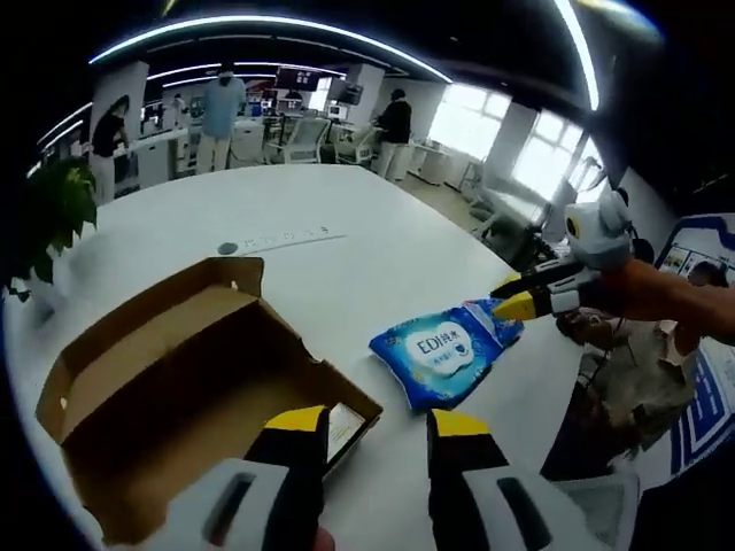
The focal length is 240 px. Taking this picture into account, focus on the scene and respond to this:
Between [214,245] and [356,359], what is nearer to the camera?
[356,359]

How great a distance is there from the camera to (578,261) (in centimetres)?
21.4

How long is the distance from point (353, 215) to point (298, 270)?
0.908 feet

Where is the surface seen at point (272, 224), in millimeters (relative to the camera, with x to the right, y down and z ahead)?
(-230, -160, 473)

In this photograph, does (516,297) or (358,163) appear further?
(358,163)

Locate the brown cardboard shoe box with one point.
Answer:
(173, 379)

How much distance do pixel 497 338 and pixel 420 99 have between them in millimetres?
5573

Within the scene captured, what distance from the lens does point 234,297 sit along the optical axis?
22.2cm

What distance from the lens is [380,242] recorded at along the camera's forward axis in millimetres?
528

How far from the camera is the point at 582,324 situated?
0.465m

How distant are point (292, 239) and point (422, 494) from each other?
0.469 m

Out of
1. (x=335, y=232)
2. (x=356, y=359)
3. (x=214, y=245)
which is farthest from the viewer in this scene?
(x=335, y=232)

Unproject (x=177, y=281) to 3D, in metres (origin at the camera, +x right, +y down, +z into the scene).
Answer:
(-0.274, -0.023, 0.245)

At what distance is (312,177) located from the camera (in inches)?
30.01

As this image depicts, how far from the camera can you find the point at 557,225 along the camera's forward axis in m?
0.716

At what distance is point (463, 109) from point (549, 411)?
5.168 metres

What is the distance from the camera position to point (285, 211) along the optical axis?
1.724ft

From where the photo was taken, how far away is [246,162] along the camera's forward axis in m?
2.153
